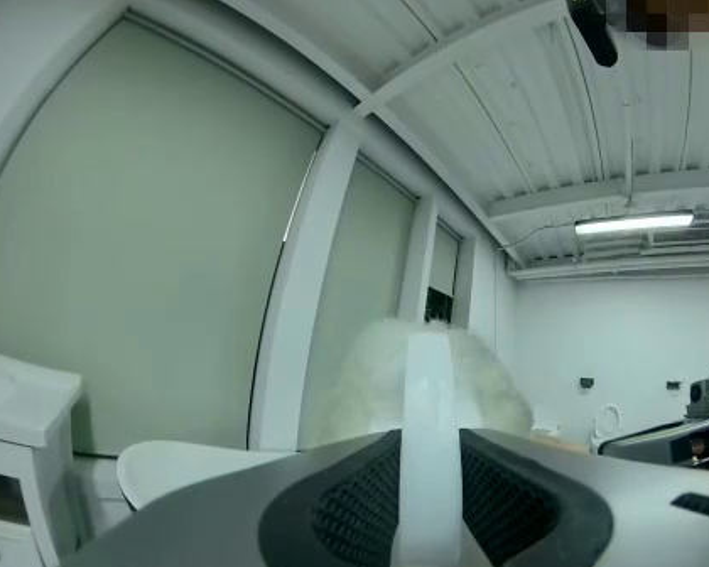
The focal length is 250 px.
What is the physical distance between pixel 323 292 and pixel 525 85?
6.180 feet

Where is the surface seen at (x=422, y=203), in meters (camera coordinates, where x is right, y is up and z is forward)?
(0.585, 0.730, 2.195)

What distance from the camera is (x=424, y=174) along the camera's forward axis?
2043mm

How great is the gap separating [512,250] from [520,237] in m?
0.215

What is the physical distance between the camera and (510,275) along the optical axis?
3.183m

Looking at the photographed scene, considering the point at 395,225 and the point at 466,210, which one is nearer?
the point at 395,225

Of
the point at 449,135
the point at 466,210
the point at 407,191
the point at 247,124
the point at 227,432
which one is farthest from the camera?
the point at 466,210

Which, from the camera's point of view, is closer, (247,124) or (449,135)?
(247,124)

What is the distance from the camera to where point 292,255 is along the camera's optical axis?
136.9 centimetres

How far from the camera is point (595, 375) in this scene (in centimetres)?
214.2

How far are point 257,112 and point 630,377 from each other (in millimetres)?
4405

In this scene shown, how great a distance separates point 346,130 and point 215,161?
838mm

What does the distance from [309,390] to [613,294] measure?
146.76 inches

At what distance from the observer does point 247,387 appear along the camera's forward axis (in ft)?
4.271

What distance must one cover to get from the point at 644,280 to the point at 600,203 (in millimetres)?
1697

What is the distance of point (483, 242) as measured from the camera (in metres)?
2.718

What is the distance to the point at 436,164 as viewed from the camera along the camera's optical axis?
6.305 ft

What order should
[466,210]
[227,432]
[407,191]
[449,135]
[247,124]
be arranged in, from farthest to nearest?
[466,210]
[407,191]
[449,135]
[247,124]
[227,432]

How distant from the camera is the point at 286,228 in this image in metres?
1.517

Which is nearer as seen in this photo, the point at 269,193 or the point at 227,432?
the point at 227,432

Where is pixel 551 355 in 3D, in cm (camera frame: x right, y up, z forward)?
(259.9, -95.2, 266.6)

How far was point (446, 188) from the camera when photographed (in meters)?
2.229

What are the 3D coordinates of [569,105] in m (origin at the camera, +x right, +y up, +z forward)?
(1.336, 1.276, 1.151)
